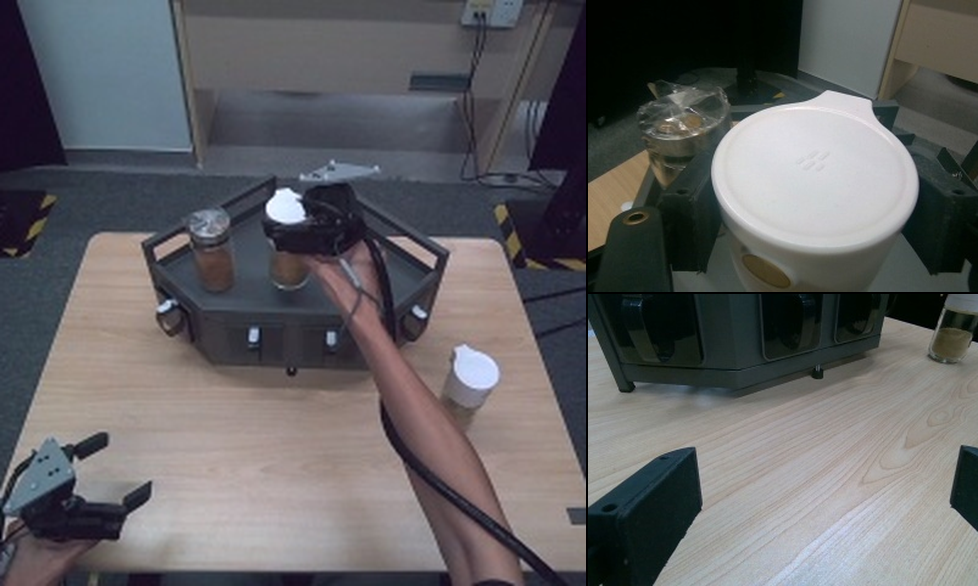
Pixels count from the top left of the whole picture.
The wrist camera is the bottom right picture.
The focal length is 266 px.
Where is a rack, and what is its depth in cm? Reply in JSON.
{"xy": [722, 349], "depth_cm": 27.3}
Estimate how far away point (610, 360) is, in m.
0.292
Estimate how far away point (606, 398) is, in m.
0.307
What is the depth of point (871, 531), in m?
0.185
